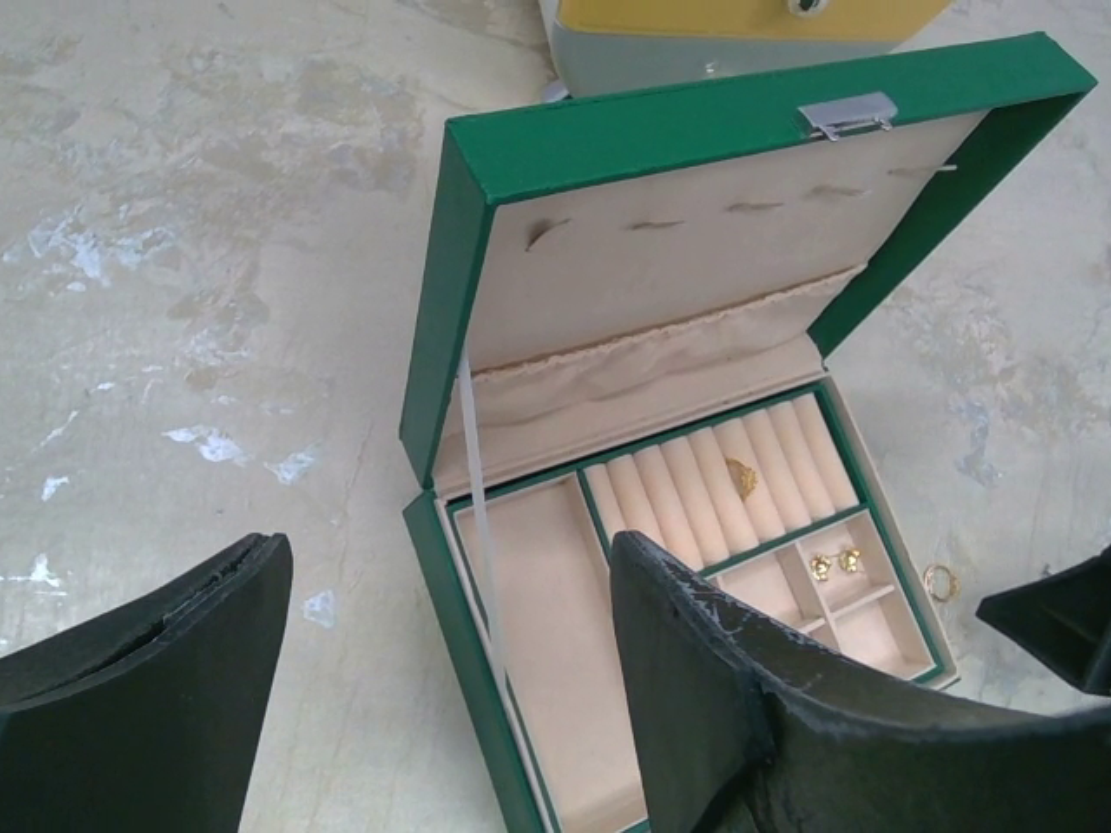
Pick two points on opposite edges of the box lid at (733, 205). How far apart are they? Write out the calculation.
True size ≈ 23.6 cm
Endpoints: (419, 310), (1092, 86)
Apparent size = √((1092 − 419)² + (310 − 86)²) = 709 px
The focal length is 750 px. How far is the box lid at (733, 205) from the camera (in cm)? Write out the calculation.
Distance from the camera = focal length × true size ÷ apparent size = 750 × 23.6 ÷ 709 = 25.0 cm
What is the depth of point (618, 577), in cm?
14.1
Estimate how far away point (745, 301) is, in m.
0.329
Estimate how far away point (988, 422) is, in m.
0.489
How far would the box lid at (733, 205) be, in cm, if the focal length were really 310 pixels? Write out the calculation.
Distance from the camera = focal length × true size ÷ apparent size = 310 × 23.6 ÷ 709 = 10.3 cm
